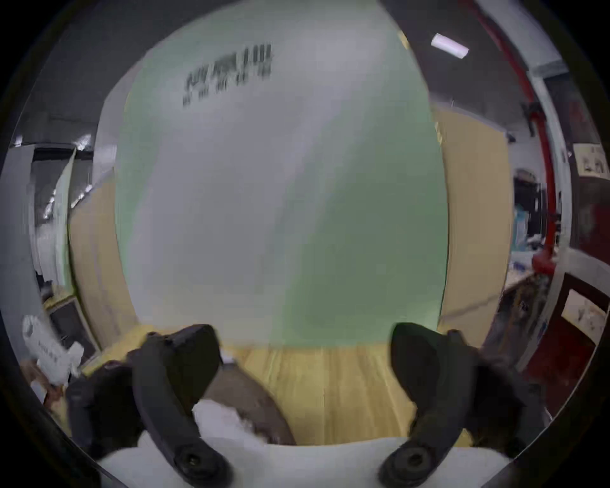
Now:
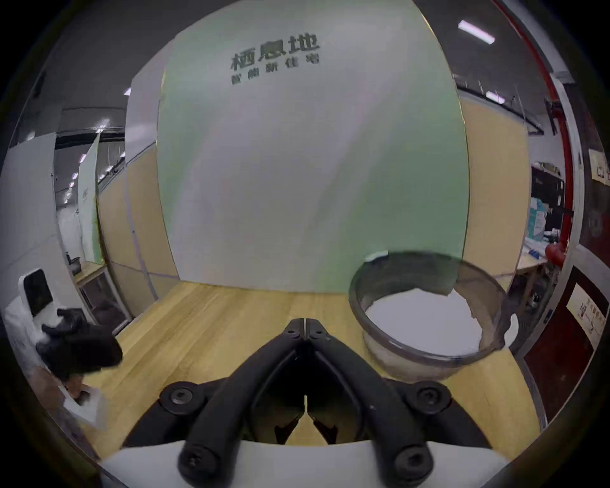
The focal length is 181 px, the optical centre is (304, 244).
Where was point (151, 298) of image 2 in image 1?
[114, 333]
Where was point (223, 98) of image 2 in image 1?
[178, 122]
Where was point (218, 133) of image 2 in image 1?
[169, 161]
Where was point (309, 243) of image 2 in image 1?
[260, 288]
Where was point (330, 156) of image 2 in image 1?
[281, 189]
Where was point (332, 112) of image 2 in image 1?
[285, 137]
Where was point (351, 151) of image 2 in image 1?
[306, 182]
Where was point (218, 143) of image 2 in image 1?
[168, 172]
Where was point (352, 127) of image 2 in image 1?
[307, 153]
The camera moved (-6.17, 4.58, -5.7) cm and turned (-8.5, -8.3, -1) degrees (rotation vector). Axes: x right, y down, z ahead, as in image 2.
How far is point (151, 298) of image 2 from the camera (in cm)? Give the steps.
Same point in image 1: (114, 333)
Lens distortion: too large to triangulate
Depth by eye ≈ 92.7 cm
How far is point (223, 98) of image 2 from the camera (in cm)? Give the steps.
Same point in image 1: (178, 122)
Lens distortion: too large to triangulate
Depth by eye ≈ 43.2 cm
